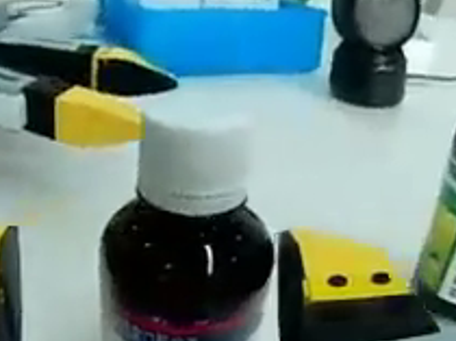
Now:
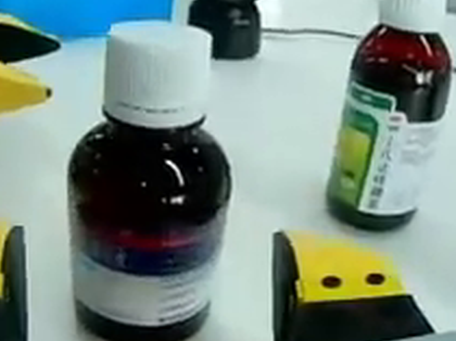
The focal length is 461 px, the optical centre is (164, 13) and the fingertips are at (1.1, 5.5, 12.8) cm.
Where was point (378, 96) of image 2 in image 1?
out of view
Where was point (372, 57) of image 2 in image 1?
out of view
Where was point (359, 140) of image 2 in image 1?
[449, 222]
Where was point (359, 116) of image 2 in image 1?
[453, 195]
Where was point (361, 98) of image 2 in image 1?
out of view
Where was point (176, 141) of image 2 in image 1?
[212, 229]
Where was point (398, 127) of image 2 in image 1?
out of view
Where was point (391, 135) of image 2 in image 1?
out of view
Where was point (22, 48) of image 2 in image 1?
[139, 85]
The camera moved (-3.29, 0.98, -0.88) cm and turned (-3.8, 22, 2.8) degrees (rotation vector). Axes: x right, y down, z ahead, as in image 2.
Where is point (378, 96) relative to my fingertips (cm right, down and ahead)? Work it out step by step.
Match in image 1: out of view, so can't triangulate
Depth by eye ≈ 17.3 cm
Right of the camera ≈ 8.8 cm
Down from the camera ≈ 3.4 cm
Offset = (right, down, depth) - fingertips = (8.8, 3.4, 17.3) - (1.1, 5.5, 12.8) = (7.7, -2.1, 4.5) cm
Is that point where the fingertips would close? no
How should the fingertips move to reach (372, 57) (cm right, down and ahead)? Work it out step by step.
Match in image 1: out of view, so can't triangulate
Depth by eye ≈ 17.8 cm
Right of the camera ≈ 8.7 cm
Down from the camera ≈ 1.8 cm
Offset = (right, down, depth) - fingertips = (8.7, 1.8, 17.8) - (1.1, 5.5, 12.8) = (7.6, -3.7, 5.0) cm
Is that point where the fingertips would close? no
